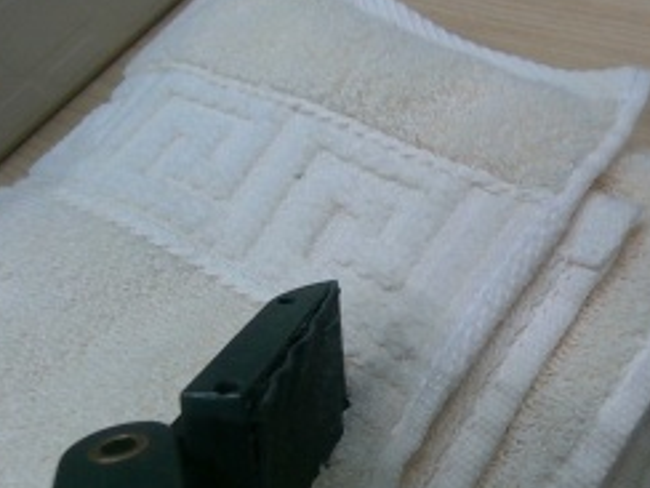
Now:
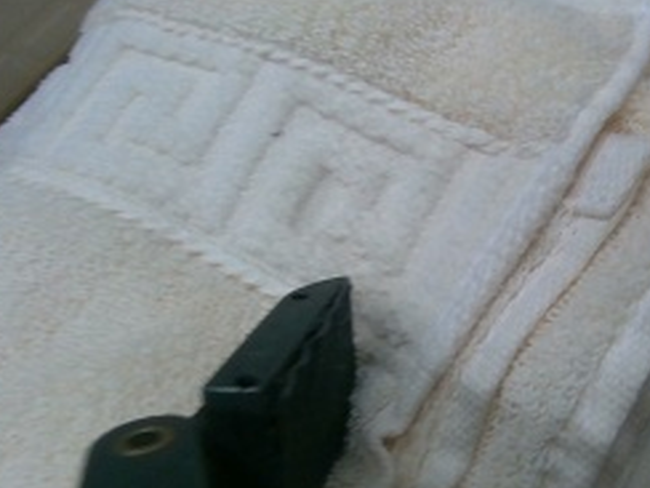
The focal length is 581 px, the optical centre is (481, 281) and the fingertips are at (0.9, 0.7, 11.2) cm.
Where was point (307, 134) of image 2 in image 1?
[325, 175]
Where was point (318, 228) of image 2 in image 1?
[328, 256]
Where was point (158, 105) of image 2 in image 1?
[197, 146]
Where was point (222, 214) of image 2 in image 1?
[244, 243]
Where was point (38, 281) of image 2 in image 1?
[73, 296]
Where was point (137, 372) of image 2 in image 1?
[150, 385]
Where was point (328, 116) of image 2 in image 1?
[346, 158]
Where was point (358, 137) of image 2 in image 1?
[371, 176]
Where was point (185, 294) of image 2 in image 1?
[203, 312]
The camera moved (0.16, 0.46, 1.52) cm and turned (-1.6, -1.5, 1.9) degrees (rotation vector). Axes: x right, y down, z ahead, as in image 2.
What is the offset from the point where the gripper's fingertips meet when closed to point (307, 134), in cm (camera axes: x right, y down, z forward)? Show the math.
In image 1: (325, 175)
Lens distortion: small
With the camera's turn undone = (325, 175) rotated by (1.6, 1.5, -1.9) degrees = (337, 164)
Shift in x = 337 - 307 = 30 px
Pixels from centre = 337 - 481 = -144 px
Depth = (focal length * move right - pixels from centre * move ahead) / shift = (581 * 0.16 - (-144) * 1.52) / 30 = (92.96 - (-218.88)) / 30 = 311.84 / 30 = 10.4 cm
Right of the camera = (x - centre x) * depth / focal length = (307 - 481) * 10.4 / 581 = -3.1 cm
Down from the camera = (y - centre y) * depth / focal length = (134 - 281) * 10.4 / 581 = -2.6 cm
From the fingertips = (right, down, depth) - fingertips = (-3.1, -2.6, 10.4) - (0.9, 0.7, 11.2) = (-4.0, -3.3, -0.8) cm
Between the fingers? no
